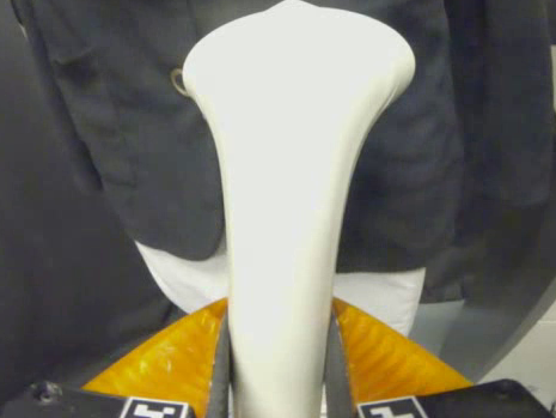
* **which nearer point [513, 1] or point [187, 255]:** point [513, 1]
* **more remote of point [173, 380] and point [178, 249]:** point [178, 249]
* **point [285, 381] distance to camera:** 10.7 cm
